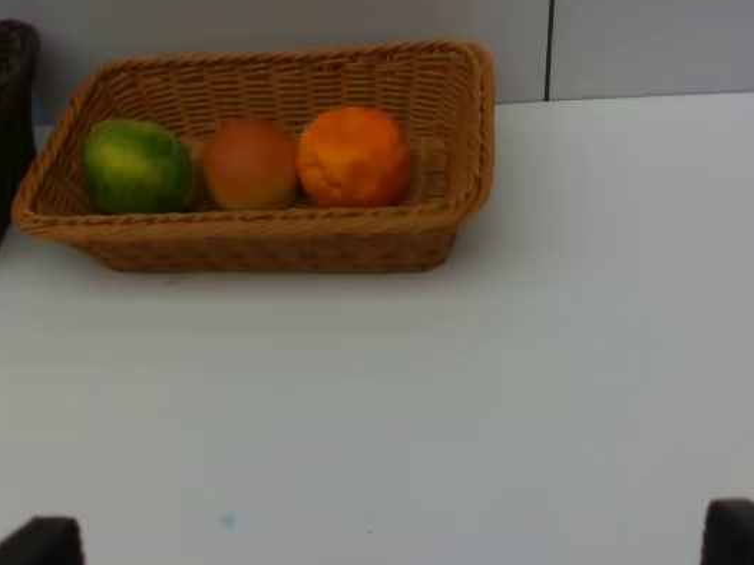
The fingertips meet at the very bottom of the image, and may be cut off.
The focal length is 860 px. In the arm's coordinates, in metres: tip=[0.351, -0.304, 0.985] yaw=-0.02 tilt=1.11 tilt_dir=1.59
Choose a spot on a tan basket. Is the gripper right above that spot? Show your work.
Tan basket: at (265, 241)
Going straight down, the gripper lands: below the picture
Offset right in the picture ≈ -0.082 m
Offset up in the picture ≈ 0.327 m
Picture right, in the arm's axes = (cos(yaw), sin(yaw)) = (cos(-0.02), sin(-0.02)) = (1.000, -0.020)
Picture up, in the arm's axes = (-sin(yaw), cos(yaw)) = (0.020, 1.000)
Move = offset right × picture right + offset up × picture up = -0.082 × (1.000, -0.020) + 0.327 × (0.020, 1.000) = (-0.075, 0.329) m
New position = tip + move = (0.351, -0.304) + (-0.075, 0.329) = (0.276, 0.025) m
Length of the move = √((-0.075)² + 0.329²) = 0.337 m
Lined up (within 0.02 m)? 0.337 ≥ 0.02, so no
